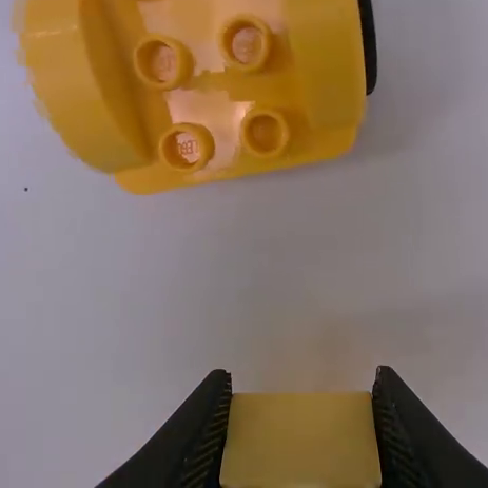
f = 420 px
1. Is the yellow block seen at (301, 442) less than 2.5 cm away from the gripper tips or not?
yes
